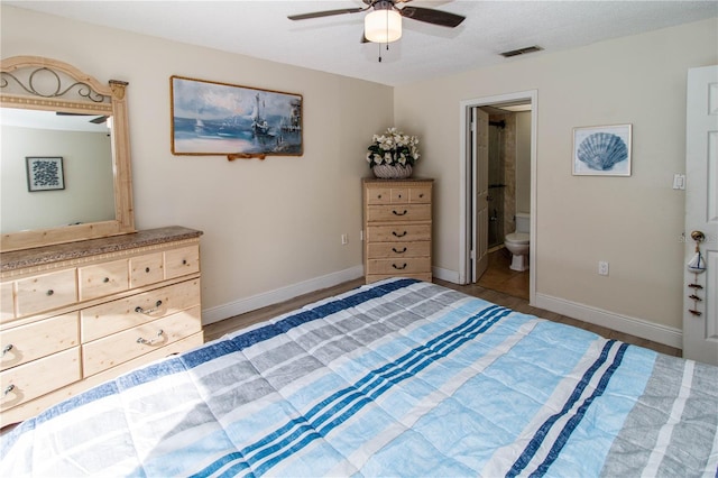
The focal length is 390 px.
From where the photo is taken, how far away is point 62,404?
1.24 metres

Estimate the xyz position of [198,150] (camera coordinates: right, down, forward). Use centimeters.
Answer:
(-132, -72, 324)

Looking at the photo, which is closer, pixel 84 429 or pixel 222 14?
pixel 84 429

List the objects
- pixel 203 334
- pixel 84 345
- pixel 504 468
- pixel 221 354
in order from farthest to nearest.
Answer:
pixel 203 334 → pixel 84 345 → pixel 221 354 → pixel 504 468

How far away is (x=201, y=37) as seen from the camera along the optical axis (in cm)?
299

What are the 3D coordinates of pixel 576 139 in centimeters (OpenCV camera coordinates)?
(187, -85, 340)

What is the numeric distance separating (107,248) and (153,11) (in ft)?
4.96

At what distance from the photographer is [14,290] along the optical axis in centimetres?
202

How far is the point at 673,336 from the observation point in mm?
3027

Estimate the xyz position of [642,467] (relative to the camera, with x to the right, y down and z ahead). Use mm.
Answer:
(707, 570, 986)

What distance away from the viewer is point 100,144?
268 cm

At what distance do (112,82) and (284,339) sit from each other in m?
2.26

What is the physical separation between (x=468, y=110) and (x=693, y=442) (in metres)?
3.74

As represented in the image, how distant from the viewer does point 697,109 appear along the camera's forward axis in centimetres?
261

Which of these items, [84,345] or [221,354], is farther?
[84,345]

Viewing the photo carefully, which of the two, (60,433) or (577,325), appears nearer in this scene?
(60,433)

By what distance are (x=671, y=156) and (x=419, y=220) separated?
219 cm

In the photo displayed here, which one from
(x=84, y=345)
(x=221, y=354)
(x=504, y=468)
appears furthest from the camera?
(x=84, y=345)

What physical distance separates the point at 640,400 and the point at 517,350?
42 cm

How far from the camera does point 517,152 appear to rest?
6.34 m

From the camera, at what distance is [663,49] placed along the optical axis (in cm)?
289

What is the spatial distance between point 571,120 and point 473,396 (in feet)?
9.88

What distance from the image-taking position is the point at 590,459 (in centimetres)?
102
